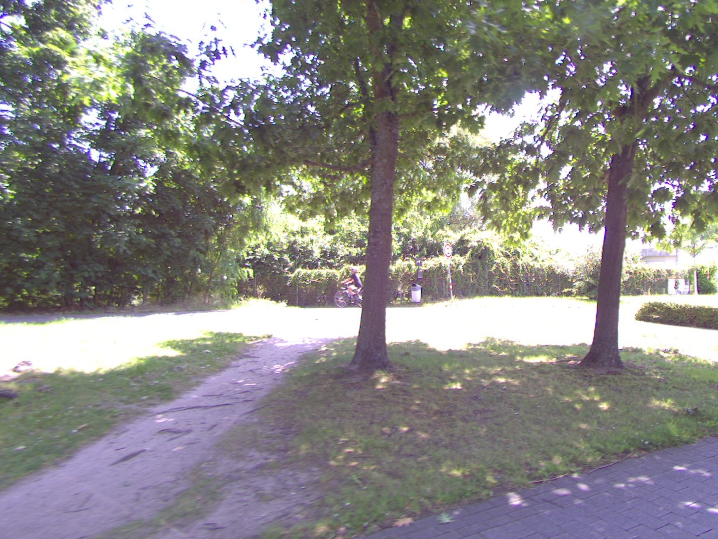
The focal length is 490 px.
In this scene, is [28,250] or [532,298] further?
[532,298]

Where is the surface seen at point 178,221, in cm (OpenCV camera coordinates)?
(-566, -144, 1589)

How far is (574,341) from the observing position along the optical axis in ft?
31.5

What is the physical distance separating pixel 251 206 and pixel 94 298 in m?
5.90

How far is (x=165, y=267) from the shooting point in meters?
18.3

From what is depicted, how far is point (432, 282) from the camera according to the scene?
69.8ft

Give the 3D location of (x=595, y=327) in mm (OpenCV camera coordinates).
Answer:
(3610, 850, 7200)

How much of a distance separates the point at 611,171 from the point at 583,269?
55.9 ft

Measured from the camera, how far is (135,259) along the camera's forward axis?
49.6ft

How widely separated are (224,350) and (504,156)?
21.0ft

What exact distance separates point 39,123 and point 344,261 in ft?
44.2

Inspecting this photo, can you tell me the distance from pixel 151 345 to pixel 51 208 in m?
6.99

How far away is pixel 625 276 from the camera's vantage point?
27643mm

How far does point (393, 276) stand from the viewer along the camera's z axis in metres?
21.6

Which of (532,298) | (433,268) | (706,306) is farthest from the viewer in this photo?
(433,268)

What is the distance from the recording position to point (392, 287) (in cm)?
2213

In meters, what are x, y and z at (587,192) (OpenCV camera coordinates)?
(3.84, -1.24, 7.92)

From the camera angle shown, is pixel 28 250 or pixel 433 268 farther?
pixel 433 268

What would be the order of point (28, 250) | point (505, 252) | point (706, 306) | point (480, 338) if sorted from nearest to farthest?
point (480, 338), point (706, 306), point (28, 250), point (505, 252)

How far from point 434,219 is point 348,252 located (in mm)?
5411

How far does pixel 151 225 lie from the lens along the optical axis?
1536 centimetres

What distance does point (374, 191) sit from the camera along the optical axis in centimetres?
679

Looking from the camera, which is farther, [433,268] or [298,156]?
[433,268]
